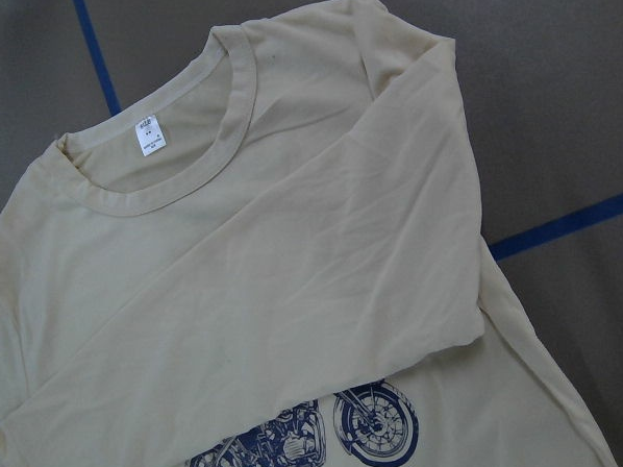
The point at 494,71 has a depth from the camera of 27.4 cm.
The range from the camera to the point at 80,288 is 37.7 cm.
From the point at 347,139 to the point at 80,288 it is 24.0 cm.
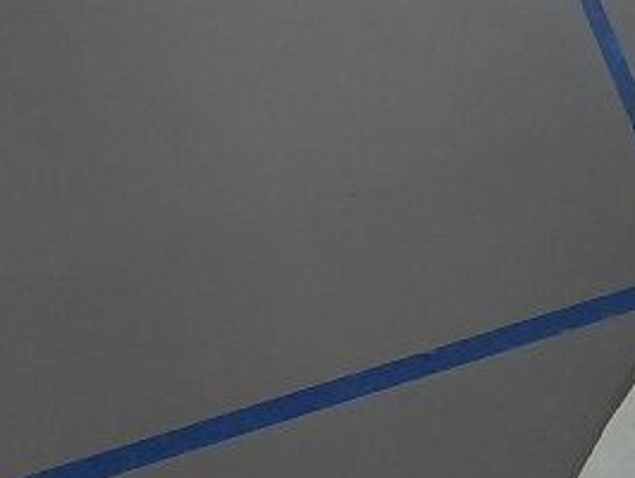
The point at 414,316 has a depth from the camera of 48.1 cm.
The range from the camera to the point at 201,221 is 47.8 cm.
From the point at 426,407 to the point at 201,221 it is 12.2 cm.
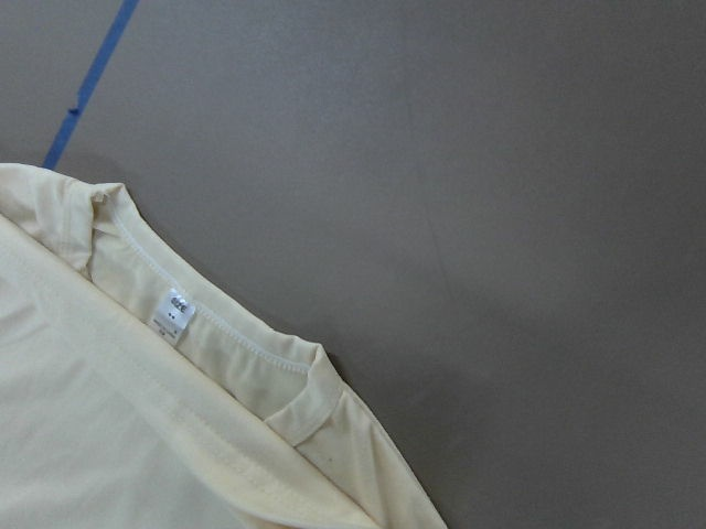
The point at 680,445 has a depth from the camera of 19.4 cm.
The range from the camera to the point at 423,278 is 22.9 cm.
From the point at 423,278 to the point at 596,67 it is 11.5 cm.
